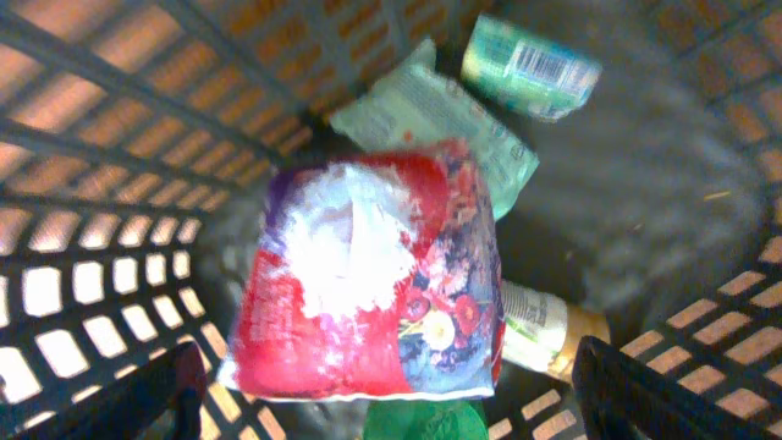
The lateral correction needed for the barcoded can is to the right.
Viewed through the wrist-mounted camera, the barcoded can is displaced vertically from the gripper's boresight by 5 centimeters up.
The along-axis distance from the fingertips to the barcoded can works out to 17 centimeters.
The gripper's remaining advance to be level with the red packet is 7 centimeters.
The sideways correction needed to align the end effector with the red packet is 1 centimeter to the left.
